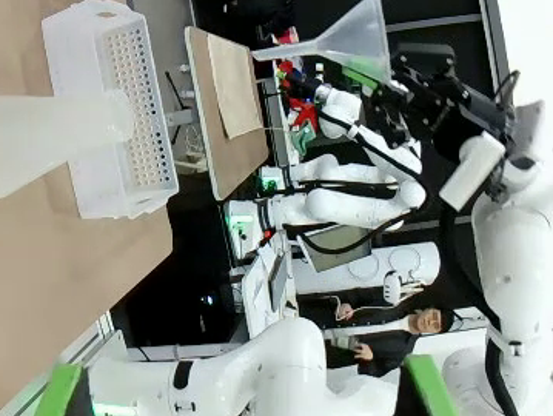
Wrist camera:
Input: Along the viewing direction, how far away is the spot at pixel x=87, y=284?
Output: Approx. 681 mm.
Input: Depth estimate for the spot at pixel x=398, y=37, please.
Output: Approx. 4575 mm.
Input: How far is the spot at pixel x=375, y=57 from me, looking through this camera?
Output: Approx. 545 mm.
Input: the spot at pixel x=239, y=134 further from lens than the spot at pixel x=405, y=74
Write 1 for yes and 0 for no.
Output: 1
